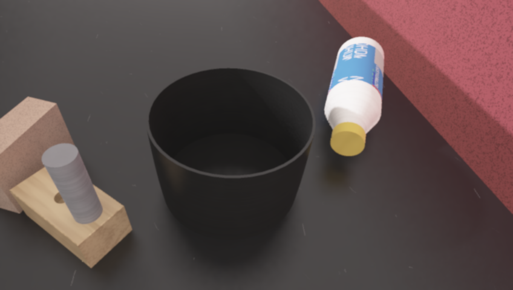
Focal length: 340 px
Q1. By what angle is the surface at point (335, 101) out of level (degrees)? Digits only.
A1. 58

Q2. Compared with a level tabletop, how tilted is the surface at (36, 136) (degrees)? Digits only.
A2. 90

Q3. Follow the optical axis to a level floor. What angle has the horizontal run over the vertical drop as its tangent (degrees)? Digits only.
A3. 45

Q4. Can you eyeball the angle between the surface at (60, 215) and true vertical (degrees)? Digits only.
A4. 90

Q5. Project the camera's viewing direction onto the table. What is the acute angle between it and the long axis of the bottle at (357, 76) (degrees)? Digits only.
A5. 12

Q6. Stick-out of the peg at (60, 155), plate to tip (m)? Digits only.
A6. 0.058

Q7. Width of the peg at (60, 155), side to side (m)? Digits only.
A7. 0.019

